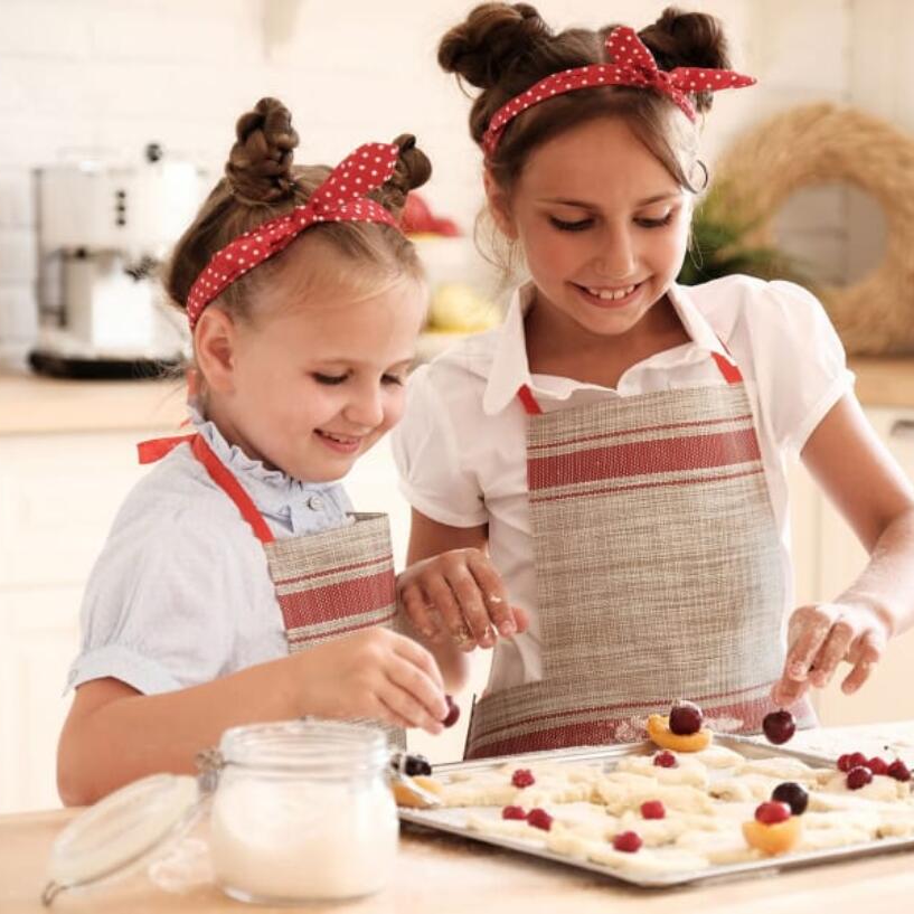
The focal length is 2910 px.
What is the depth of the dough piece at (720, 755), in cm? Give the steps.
Edges: (697, 753), (744, 763)
Real size ≈ 3.1 cm
Apparent size = √((744 − 697)² + (763 − 753)²) = 48 px
Depth = focal length × real size ÷ apparent size = 2910 × 3.1 ÷ 48 = 187.9 cm
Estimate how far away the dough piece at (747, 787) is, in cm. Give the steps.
Edges: (706, 787), (776, 787)
Real size ≈ 4.3 cm
Apparent size = 776 − 706 = 70 px
Depth = focal length × real size ÷ apparent size = 2910 × 4.3 ÷ 70 = 178.8 cm
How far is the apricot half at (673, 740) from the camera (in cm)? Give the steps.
Edges: (645, 727), (708, 746)
Real size ≈ 4.4 cm
Apparent size = √((708 − 645)² + (746 − 727)²) = 66 px
Depth = focal length × real size ÷ apparent size = 2910 × 4.4 ÷ 66 = 194.0 cm
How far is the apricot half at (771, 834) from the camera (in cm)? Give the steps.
Edges: (743, 834), (800, 831)
Real size ≈ 3.3 cm
Apparent size = √((800 − 743)² + (834 − 831)²) = 57 px
Depth = focal length × real size ÷ apparent size = 2910 × 3.3 ÷ 57 = 168.5 cm
